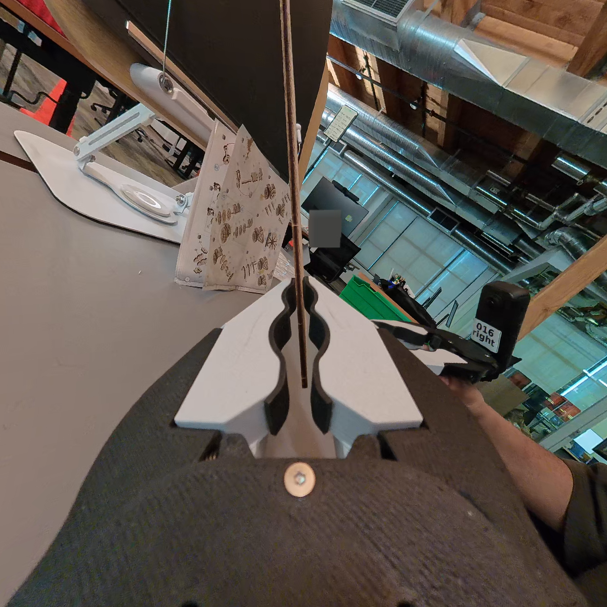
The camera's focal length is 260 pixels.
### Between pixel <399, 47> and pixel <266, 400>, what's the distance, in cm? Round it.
Around 359 cm.

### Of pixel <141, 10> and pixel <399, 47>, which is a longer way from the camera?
Pixel <399, 47>.

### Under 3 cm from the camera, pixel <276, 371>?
No.

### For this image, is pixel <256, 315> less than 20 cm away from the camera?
Yes.

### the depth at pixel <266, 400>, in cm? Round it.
Around 7 cm.

